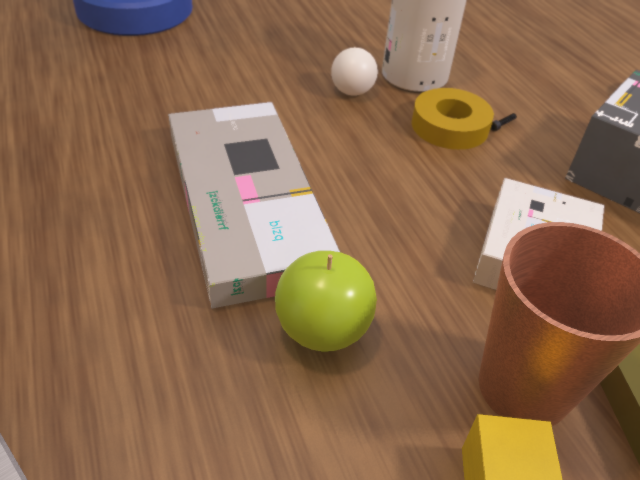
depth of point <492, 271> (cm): 41.1
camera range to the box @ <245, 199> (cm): 43.6
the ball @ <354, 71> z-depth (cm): 55.6
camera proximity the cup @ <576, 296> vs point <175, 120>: cup @ <576, 296>
